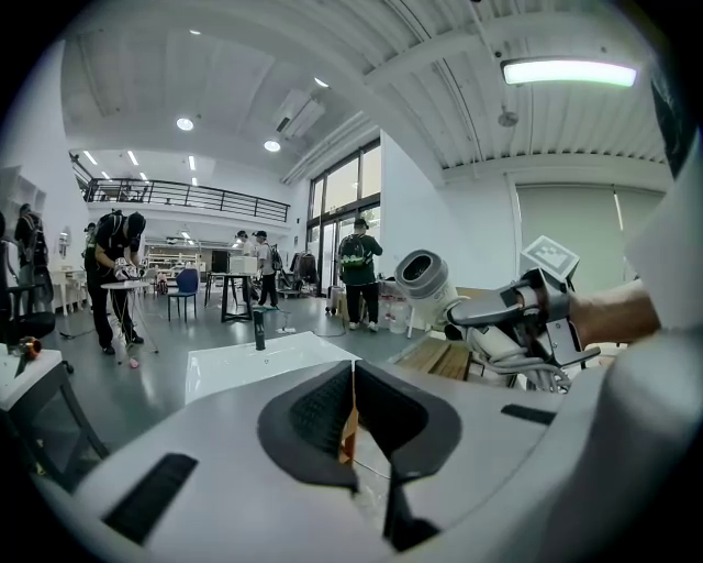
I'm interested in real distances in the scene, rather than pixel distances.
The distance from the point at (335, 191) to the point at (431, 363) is 5.02 m.
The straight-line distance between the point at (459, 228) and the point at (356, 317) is 2.09 m.
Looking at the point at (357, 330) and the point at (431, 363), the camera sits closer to the point at (431, 363).
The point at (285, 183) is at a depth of 6.01 m.
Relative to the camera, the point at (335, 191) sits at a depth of 4.75 m.
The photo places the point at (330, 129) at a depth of 4.05 m.
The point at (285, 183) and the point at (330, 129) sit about 2.94 m from each other.
